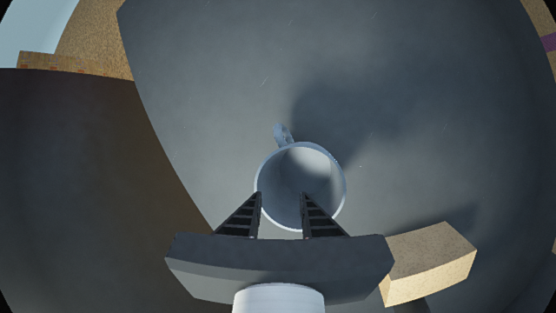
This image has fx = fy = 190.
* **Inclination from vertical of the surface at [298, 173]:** 90°
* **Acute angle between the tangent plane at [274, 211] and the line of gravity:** 2°
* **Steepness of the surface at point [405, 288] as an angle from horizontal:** 0°
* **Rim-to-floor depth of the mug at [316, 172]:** 3.9 inches
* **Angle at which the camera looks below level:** 76°
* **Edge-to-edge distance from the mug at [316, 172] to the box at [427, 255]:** 5.2 inches
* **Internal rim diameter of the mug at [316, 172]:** 3.6 inches
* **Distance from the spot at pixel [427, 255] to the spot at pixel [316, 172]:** 8.8 inches
